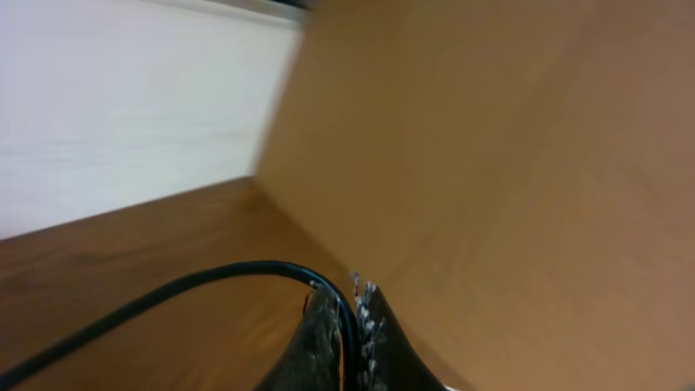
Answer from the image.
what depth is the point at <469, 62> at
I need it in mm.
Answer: 528
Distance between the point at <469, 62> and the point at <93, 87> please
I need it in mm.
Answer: 525
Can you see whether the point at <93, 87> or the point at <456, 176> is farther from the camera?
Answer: point at <456, 176>
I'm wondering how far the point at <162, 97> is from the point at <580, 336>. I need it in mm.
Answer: 739
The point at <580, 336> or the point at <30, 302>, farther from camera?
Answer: point at <580, 336>
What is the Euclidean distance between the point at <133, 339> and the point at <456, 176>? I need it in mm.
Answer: 535
